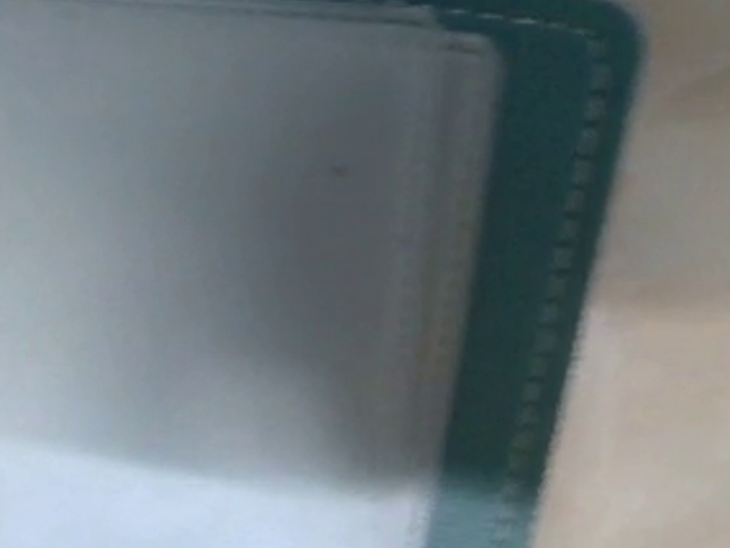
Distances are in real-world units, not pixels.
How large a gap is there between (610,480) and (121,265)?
7.3cm

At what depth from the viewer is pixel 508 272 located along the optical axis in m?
0.12

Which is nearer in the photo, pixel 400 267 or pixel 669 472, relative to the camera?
pixel 400 267

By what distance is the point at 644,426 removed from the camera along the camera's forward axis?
0.452 feet

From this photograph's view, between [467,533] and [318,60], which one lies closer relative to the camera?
[318,60]

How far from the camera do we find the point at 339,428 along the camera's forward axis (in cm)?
12.7

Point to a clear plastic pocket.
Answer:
[180,331]

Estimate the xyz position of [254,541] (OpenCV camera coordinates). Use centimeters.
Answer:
(-1.5, 3.5, 13.2)

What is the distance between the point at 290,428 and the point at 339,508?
0.047 ft

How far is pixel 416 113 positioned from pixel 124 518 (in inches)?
2.48

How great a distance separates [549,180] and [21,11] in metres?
0.06

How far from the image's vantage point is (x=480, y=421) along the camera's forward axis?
133 millimetres

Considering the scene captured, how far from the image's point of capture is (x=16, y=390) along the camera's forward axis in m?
0.12

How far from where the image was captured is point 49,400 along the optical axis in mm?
120

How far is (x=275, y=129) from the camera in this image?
112 mm

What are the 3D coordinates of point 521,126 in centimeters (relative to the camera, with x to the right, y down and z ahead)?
(1.8, -1.7, 11.8)

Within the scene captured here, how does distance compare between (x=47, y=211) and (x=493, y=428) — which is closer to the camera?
(x=47, y=211)

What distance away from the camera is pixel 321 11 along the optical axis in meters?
0.11
